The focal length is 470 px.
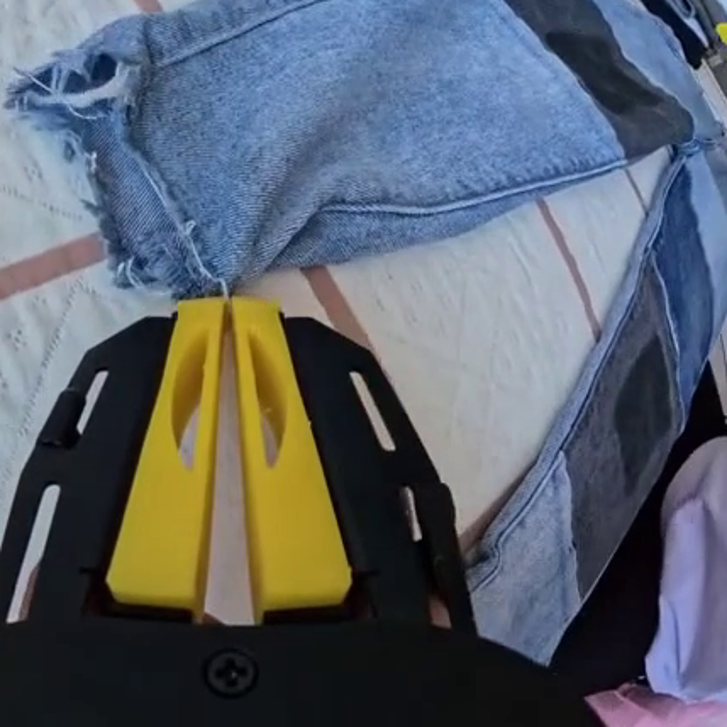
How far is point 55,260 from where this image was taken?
0.485 feet

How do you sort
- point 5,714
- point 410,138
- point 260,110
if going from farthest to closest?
1. point 410,138
2. point 260,110
3. point 5,714

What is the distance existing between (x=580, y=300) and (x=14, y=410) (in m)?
0.340

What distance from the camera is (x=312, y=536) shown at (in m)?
0.074

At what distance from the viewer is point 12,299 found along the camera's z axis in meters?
0.138

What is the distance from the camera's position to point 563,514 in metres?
0.284

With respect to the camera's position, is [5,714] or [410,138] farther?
[410,138]

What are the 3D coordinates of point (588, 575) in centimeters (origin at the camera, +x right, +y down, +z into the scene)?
(17.5, 15.5, 32.8)

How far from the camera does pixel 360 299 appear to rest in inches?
8.72

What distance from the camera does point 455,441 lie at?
0.796ft

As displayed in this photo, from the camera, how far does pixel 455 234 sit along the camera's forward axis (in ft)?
0.864

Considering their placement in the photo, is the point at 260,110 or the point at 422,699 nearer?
the point at 422,699

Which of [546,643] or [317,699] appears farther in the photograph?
[546,643]

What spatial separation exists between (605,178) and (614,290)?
0.108m

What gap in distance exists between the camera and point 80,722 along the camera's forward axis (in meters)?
0.039

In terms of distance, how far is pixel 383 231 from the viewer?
23.2 cm

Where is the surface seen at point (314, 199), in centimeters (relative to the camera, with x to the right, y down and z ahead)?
(-2.0, -7.3, 20.5)

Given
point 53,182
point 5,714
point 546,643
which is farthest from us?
point 546,643

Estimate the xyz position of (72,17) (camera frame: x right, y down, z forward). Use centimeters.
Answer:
(-12.4, -16.2, 15.1)

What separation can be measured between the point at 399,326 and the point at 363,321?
0.068 ft

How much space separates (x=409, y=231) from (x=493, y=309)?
0.069 m

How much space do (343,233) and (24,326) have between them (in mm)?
146

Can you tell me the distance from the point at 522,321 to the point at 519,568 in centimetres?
14.1
